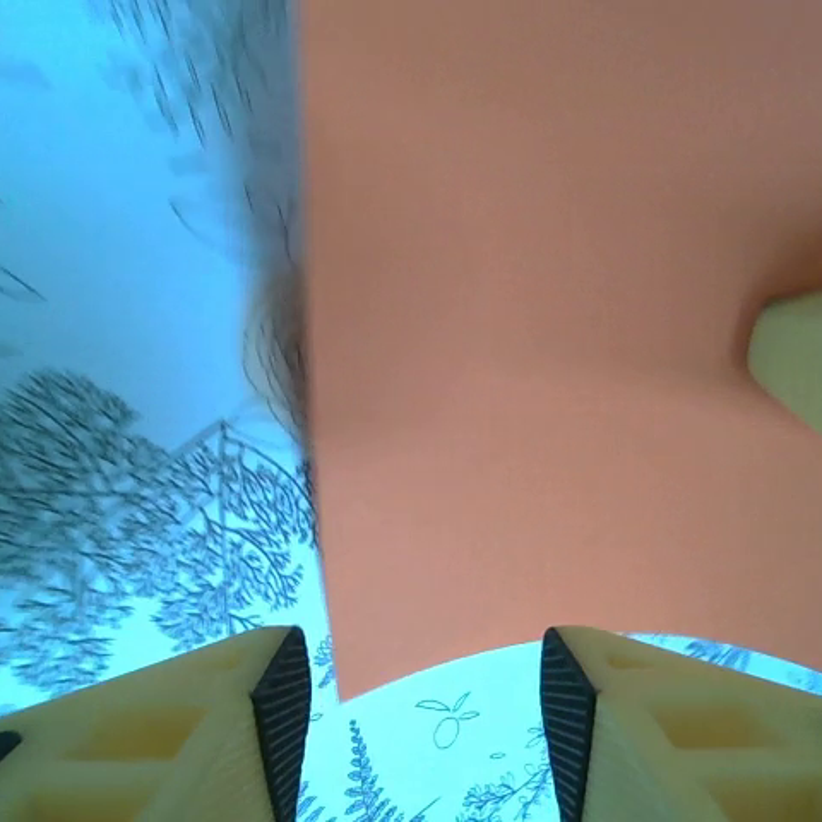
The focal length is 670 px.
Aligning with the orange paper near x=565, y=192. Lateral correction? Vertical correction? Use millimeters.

29 millimeters to the right; 53 millimeters up.

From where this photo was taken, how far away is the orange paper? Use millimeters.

134 millimeters.

